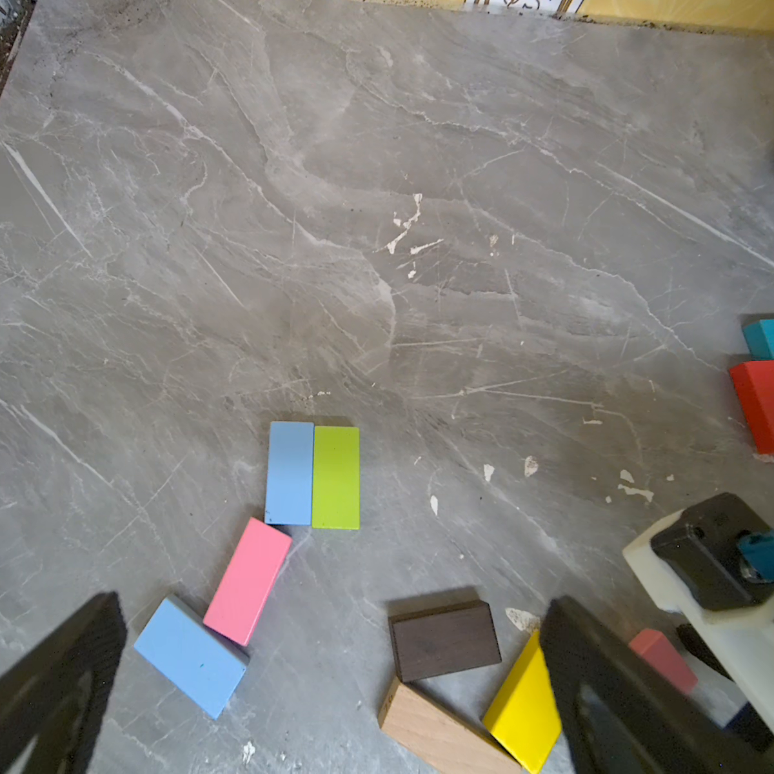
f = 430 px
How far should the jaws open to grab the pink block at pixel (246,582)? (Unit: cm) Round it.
3 cm.
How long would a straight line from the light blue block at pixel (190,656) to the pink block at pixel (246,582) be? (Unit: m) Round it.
0.05 m.
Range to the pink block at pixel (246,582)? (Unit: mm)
255 mm.
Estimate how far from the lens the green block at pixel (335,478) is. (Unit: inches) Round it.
11 in.
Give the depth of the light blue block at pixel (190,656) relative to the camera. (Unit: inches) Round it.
10 in.
